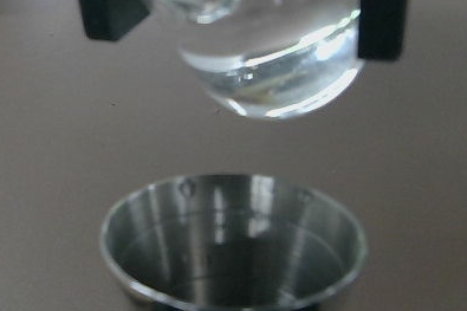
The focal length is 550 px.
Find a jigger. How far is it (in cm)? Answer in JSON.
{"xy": [233, 256], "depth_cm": 12.3}
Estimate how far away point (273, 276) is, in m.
0.120
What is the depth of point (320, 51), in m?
0.099
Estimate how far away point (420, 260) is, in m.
0.321
